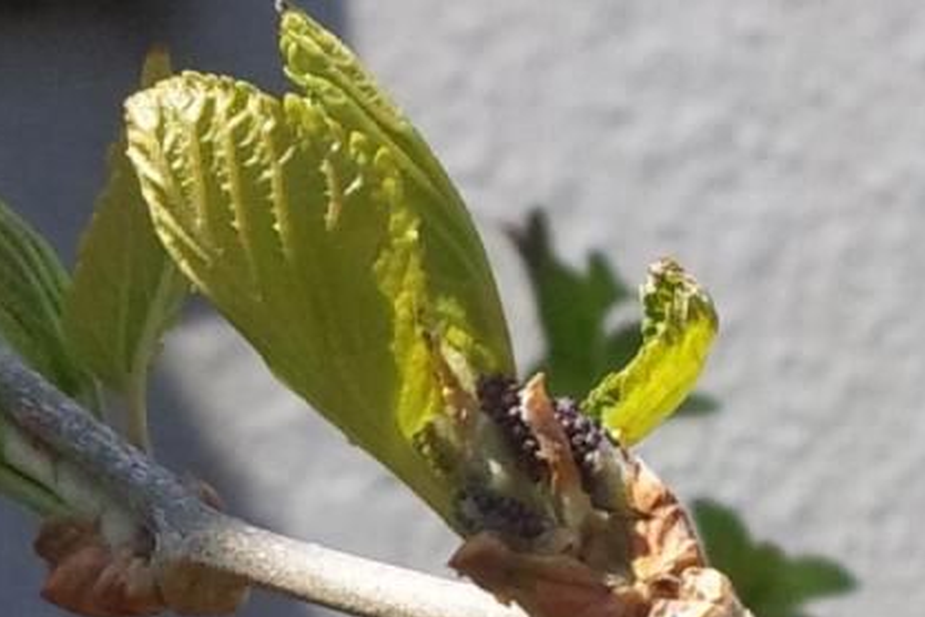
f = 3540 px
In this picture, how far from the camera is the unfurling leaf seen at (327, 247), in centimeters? 19.1 centimeters.
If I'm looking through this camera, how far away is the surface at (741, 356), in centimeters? 53.8 centimeters.
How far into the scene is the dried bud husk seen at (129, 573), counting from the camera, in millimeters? 202 millimeters.
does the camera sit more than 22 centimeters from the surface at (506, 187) Yes.
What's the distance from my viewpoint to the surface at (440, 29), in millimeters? 519 millimeters.
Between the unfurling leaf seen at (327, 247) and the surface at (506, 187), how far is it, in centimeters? 33.6 centimeters.
